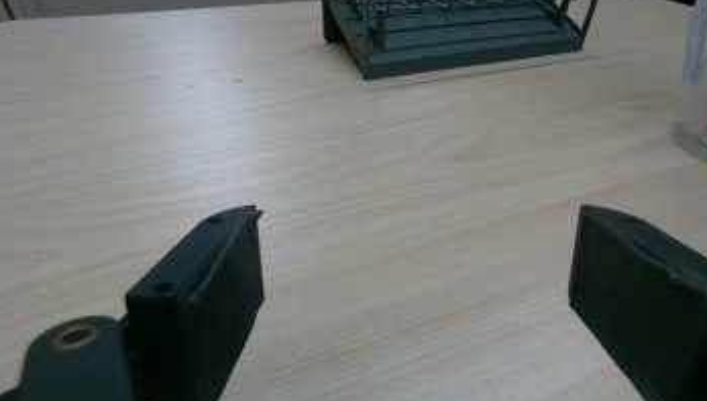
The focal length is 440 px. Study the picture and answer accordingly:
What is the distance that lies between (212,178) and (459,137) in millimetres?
156

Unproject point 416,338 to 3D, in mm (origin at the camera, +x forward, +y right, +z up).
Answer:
(165, 24, -52)

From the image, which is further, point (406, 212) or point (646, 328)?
point (406, 212)

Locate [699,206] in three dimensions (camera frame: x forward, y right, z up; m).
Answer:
(0.235, 0.195, -0.003)

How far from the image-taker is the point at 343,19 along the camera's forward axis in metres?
0.382

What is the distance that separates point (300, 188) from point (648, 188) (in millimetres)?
202

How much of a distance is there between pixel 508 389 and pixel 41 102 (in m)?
0.340

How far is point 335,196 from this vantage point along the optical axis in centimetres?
23.5

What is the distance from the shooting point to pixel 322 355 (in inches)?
6.27

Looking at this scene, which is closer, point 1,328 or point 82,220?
point 1,328

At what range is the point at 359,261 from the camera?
0.647 ft

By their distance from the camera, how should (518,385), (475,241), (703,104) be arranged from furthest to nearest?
(703,104), (475,241), (518,385)

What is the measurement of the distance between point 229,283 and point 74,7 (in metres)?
2.053

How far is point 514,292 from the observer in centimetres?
18.4

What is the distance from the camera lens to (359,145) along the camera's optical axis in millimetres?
278

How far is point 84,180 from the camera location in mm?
242

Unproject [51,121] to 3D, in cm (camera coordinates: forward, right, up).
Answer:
(29.4, -19.2, 5.1)

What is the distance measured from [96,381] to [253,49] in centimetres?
39.7

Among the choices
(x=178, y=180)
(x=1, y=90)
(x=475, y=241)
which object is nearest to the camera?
(x=475, y=241)

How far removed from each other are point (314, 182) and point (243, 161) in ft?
0.151

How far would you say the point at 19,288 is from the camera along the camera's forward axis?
7.19 inches

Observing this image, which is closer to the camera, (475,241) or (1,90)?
(475,241)

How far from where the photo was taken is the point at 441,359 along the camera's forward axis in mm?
158
